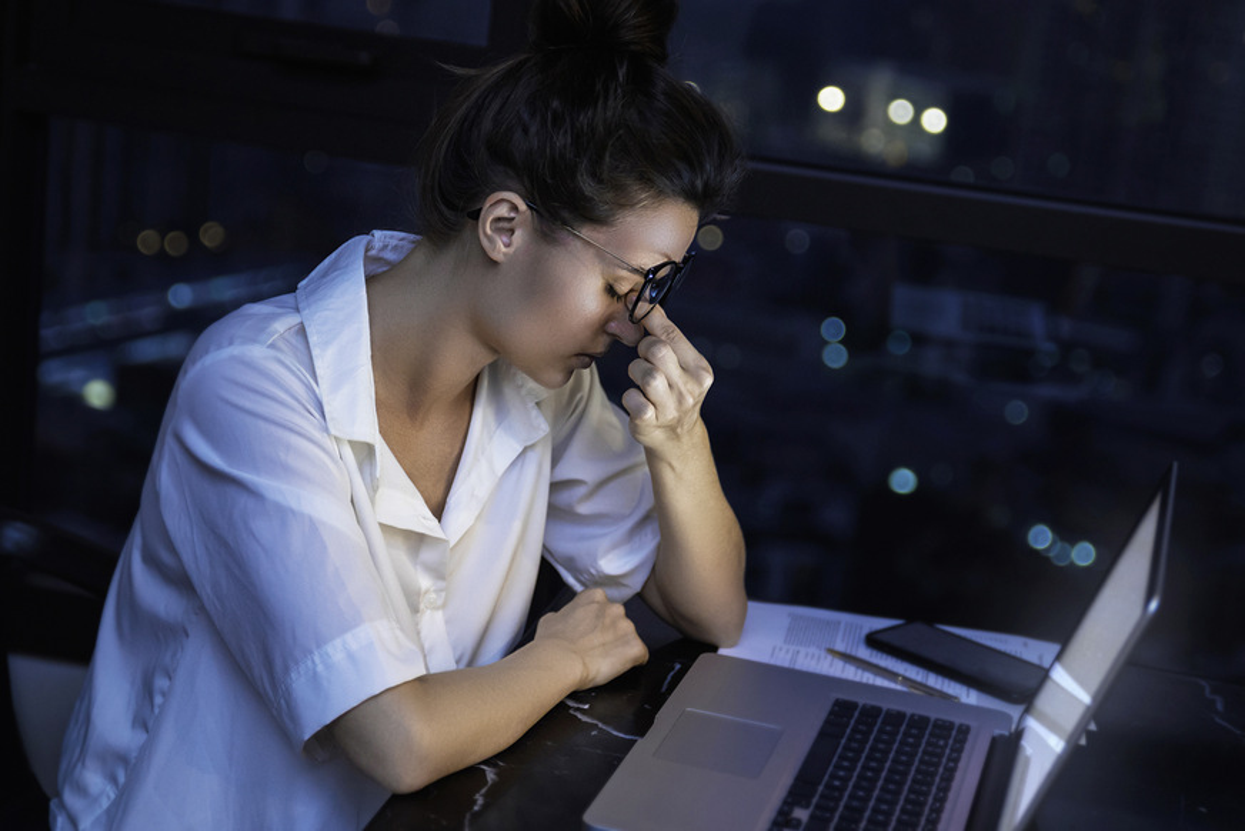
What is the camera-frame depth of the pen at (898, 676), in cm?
133.3
